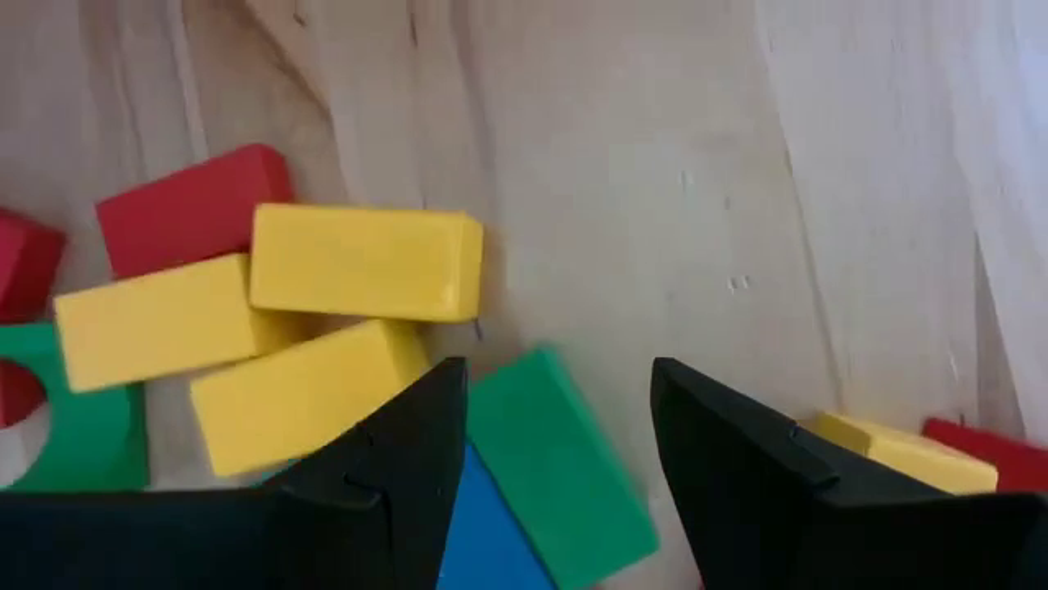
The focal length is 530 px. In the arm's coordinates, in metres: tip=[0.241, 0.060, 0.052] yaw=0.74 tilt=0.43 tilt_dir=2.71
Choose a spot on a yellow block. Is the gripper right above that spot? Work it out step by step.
Yellow block: at (372, 263)
Where the gripper would land: (589, 363)
Gap right in the image ≈ -0.057 m
Gap up in the image ≈ 0.029 m
Image right, in the arm's axes = (cos(yaw), sin(yaw)) = (cos(0.74), sin(0.74)) = (0.738, 0.674)
Image up, in the arm's axes = (-sin(yaw), cos(yaw)) = (-0.674, 0.738)
Move = gap right × image right + gap up × image up = -0.057 × (0.738, 0.674) + 0.029 × (-0.674, 0.738) = (-0.062, -0.017) m
Target = tip + move = (0.241, 0.060) + (-0.062, -0.017) = (0.179, 0.043) m
Distance to move = √((-0.062)² + (-0.017)²) = 0.064 m
Lined up (within 0.02 m)? 0.064 ≥ 0.02, so no
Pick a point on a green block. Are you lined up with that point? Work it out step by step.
Green block: at (536, 435)
Where the gripper would land: (589, 363)
Gap right in the image ≈ -0.013 m
Gap up in the image ≈ -0.018 m
Image right, in the arm's axes = (cos(yaw), sin(yaw)) = (cos(0.74), sin(0.74)) = (0.738, 0.674)
Image up, in the arm's axes = (-sin(yaw), cos(yaw)) = (-0.674, 0.738)
Move = gap right × image right + gap up × image up = -0.013 × (0.738, 0.674) + (-0.018) × (-0.674, 0.738) = (0.003, -0.022) m
Target = tip + move = (0.241, 0.060) + (0.003, -0.022) = (0.244, 0.038) m
Distance to move = √(0.003² + (-0.022)²) = 0.022 m
Lined up (within 0.02 m)? 0.022 ≥ 0.02, so no
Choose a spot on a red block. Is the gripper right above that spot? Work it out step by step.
Red block: at (176, 222)
Where the gripper would land: (589, 363)
Gap right in the image ≈ -0.127 m
Gap up in the image ≈ 0.044 m
Image right, in the arm's axes = (cos(yaw), sin(yaw)) = (cos(0.74), sin(0.74)) = (0.738, 0.674)
Image up, in the arm's axes = (-sin(yaw), cos(yaw)) = (-0.674, 0.738)
Move = gap right × image right + gap up × image up = -0.127 × (0.738, 0.674) + 0.044 × (-0.674, 0.738) = (-0.123, -0.053) m
Target = tip + move = (0.241, 0.060) + (-0.123, -0.053) = (0.118, 0.007) m
Distance to move = √((-0.123)² + (-0.053)²) = 0.134 m
Lined up (within 0.02 m)? 0.134 ≥ 0.02, so no
